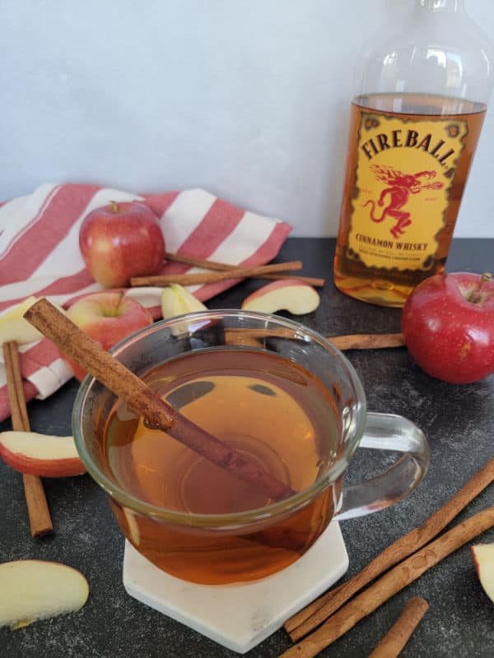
[INFO] object width the apple cider drink seen at (202, 487): 9.6 cm
[INFO] the glass coffee mug seen at (258, 421) real width: 13.7 cm
[INFO] object length the amber liquid in bottle seen at (402, 191): 12.4 cm
[INFO] depth to the cinnamon stick in mug seen at (147, 397): 27.8 cm
